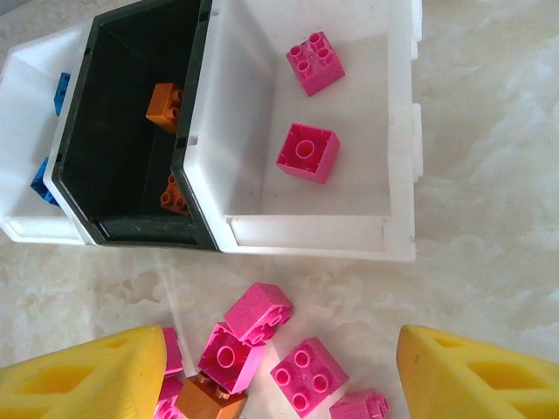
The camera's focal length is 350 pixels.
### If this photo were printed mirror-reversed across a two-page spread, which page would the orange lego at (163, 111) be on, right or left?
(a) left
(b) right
b

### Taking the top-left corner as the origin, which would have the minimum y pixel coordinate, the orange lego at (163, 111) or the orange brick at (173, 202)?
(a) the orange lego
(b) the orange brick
a

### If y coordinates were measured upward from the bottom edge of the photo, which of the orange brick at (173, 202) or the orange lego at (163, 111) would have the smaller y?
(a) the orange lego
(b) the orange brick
b

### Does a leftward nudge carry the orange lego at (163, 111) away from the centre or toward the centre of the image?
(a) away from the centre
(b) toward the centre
a

